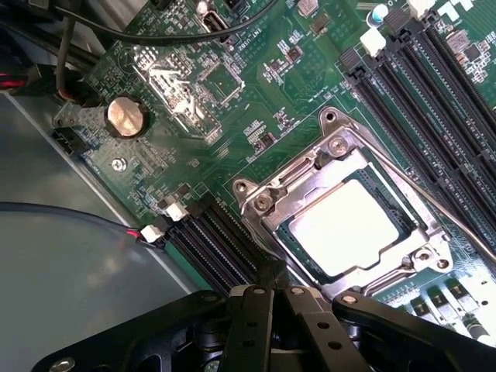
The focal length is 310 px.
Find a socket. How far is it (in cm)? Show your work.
Location: (348, 218)
Opposite edges: (290, 261), (400, 178)
Size in the image = √((400 - 290)² + (261 - 178)²) = 138 px
Actual size ≈ 7.0 cm
Depth = focal length × actual size / size in the image = 310 × 7.0 / 138 = 15.7 cm
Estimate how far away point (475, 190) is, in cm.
13.9
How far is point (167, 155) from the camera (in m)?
0.166
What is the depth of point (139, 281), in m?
0.158
